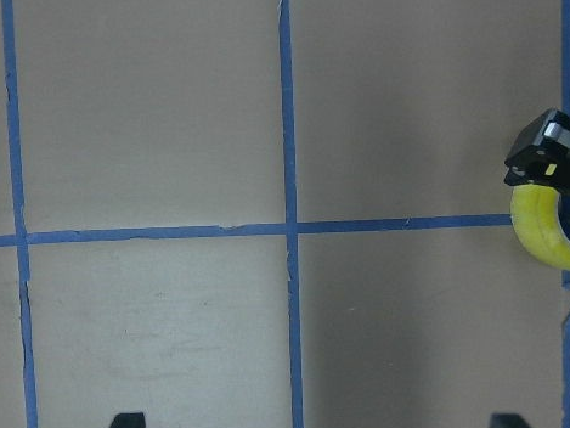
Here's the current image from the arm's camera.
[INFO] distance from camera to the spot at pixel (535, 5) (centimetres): 48.8
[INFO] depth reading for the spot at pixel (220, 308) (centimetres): 49.9
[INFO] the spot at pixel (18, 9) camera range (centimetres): 48.6
